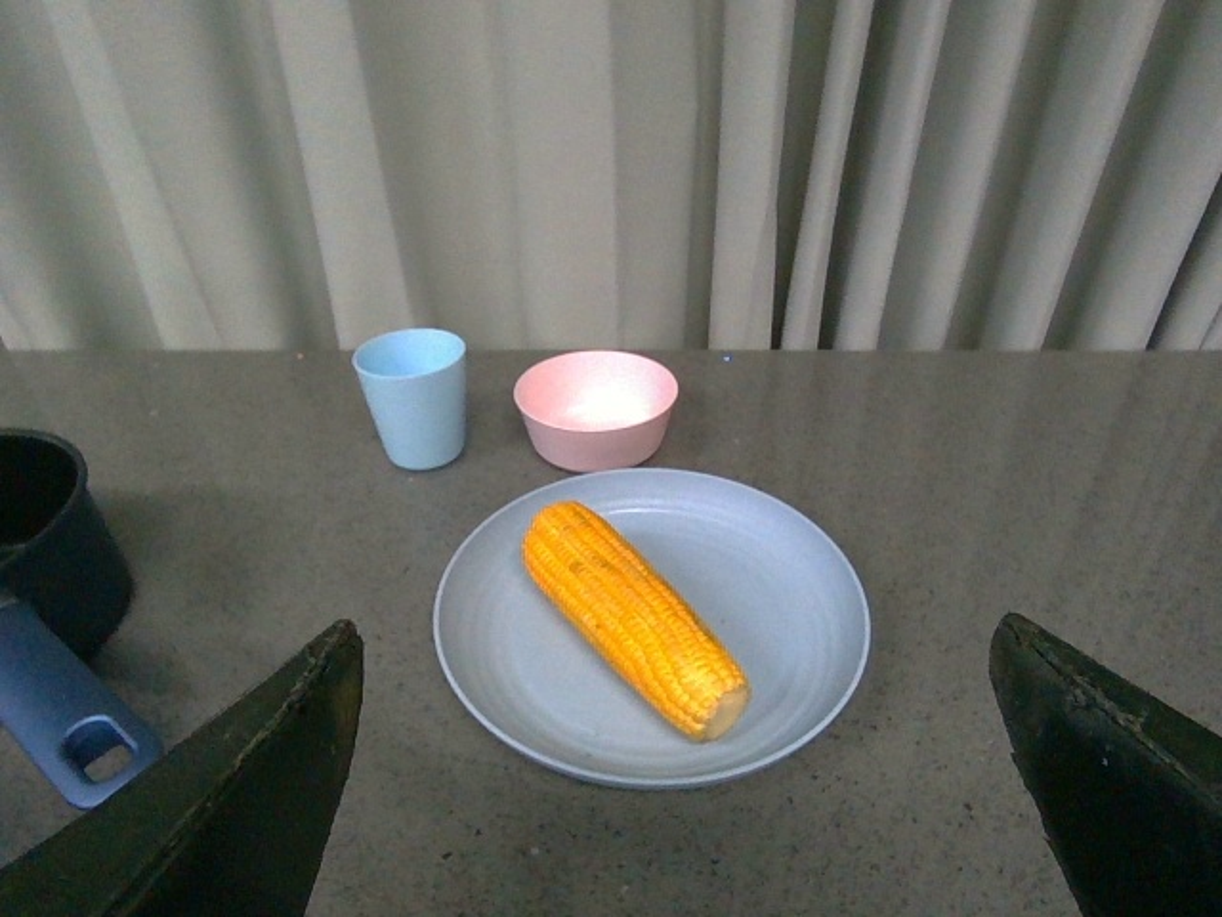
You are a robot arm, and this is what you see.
(1) Report the point-to-point distance between the bowl at [596, 405] and the corn at [596, 577]. In metres, please.
Solution: 0.240 m
(2) Quick check: the cup at [417, 440] wider than 0.2 m? Reply YES or NO.
Solution: NO
(3) What distance separates the cup at [417, 440] from the camera (metres)?
Solution: 0.531 m
(4) Looking at the corn at [596, 577], how wide is it (metres)?
Solution: 0.047 m
(5) Of the two, the bowl at [596, 405] and the corn at [596, 577], which one is farther back?
Solution: The bowl
(6) Give the true size of the cup at [417, 440] along its longest axis. In metres, please.
Solution: 0.102 m
